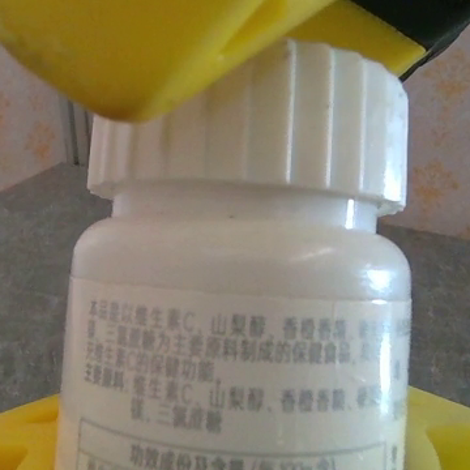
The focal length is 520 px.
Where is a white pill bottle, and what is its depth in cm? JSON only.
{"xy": [236, 293], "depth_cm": 4.9}
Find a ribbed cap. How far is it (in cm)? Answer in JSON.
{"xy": [252, 118], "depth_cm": 5.1}
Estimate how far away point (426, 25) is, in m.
0.107
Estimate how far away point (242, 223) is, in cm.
5.2
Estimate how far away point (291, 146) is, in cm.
5.1
